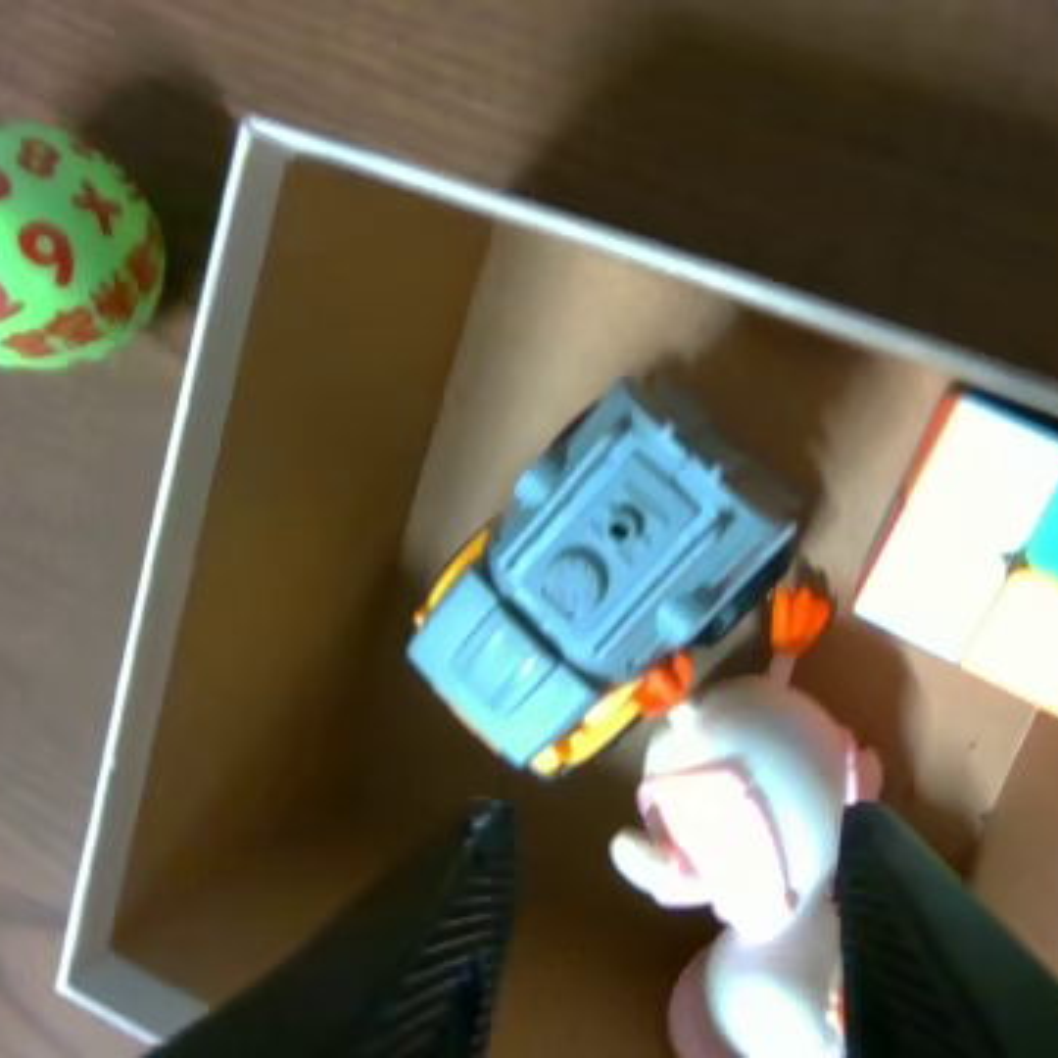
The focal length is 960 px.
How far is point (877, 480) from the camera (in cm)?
24.7
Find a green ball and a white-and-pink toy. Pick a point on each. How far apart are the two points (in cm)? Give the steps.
Green ball: pixel (16, 236), depth: about 23.1 cm
White-and-pink toy: pixel (753, 777), depth: about 21.9 cm
Gap across the image: about 22.1 cm
Depth gap = 23.1 - 21.9 = 1.2 cm
Straight-line distance = sqrt(gap across the image^2 + depth gap^2) = sqrt(22.1^2 + 1.2^2) = 22.1 cm
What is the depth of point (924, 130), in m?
0.232
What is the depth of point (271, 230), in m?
0.175
